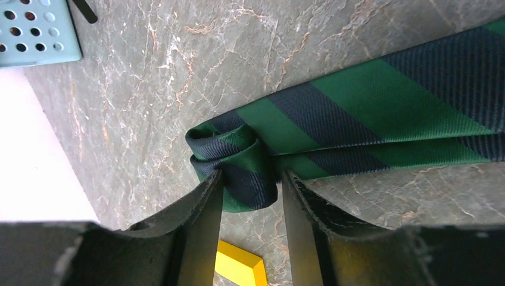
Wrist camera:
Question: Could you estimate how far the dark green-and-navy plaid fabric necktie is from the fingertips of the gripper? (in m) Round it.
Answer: I estimate 0.09 metres.

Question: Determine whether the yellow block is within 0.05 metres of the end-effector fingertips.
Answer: No.

